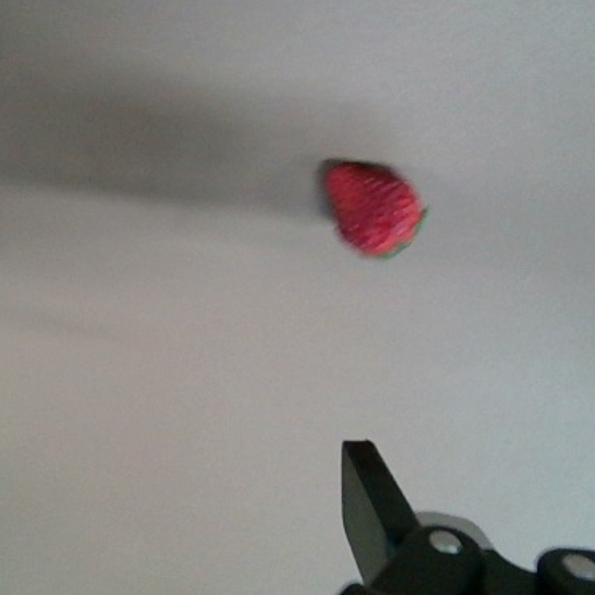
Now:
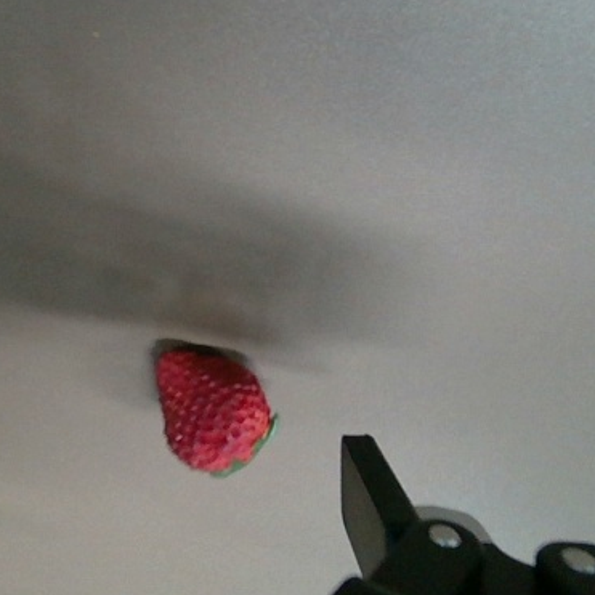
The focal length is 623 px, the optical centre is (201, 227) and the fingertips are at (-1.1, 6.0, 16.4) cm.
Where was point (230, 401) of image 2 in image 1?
[391, 195]
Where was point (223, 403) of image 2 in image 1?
[386, 196]
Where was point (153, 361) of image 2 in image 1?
[322, 177]
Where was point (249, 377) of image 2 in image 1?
[402, 178]
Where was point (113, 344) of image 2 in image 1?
[287, 168]
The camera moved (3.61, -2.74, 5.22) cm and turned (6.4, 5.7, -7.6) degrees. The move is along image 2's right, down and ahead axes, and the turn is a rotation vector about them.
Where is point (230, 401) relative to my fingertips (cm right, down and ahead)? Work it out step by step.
Match in image 1: (391, 195)
Lens distortion: small
Corrected for the turn = (391, 195) rotated by (-6.4, -5.7, 7.6) degrees = (323, 285)
Shift in y = 285 − 401 = -116 px
Pixels from centre = 285 − 227 = 58 px
Depth = (focal length × move down − pixels from centre × move ahead) ÷ shift = (623 × (-2.74) − 58 × 5.22) ÷ (-116) = (-1707.02 − 302.76) ÷ (-116) = -2009.78 ÷ (-116) = 17.3 cm
Right of the camera = (x − centre x) × depth ÷ focal length = (230 − 201) × 17.3 ÷ 623 = 0.8 cm
Down from the camera = (y − centre y) × depth ÷ focal length = (401 − 227) × 17.3 ÷ 623 = 4.8 cm
Offset = (right, down, depth) − fingertips = (0.8, 4.8, 17.3) − (-1.1, 6.0, 16.4) = (1.9, -1.2, 0.9) cm
Between the fingers? maybe
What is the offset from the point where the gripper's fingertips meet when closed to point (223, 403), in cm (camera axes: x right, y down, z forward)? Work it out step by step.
Match in image 1: (386, 196)
Lens distortion: small
Corrected for the turn = (386, 196) rotated by (-6.4, -5.7, 7.6) degrees = (319, 286)
Shift in y = 286 − 403 = -117 px
Pixels from centre = 286 − 227 = 59 px
Depth = (focal length × move down − pixels from centre × move ahead) ÷ shift = (623 × (-2.74) − 59 × 5.22) ÷ (-117) = (-1707.02 − 307.98) ÷ (-117) = -2015 ÷ (-117) = 17.2 cm
Right of the camera = (x − centre x) × depth ÷ focal length = (223 − 201) × 17.2 ÷ 623 = 0.6 cm
Down from the camera = (y − centre y) × depth ÷ focal length = (403 − 227) × 17.2 ÷ 623 = 4.9 cm
Offset = (right, down, depth) − fingertips = (0.6, 4.9, 17.2) − (-1.1, 6.0, 16.4) = (1.7, -1.1, 0.8) cm
Between the fingers? maybe
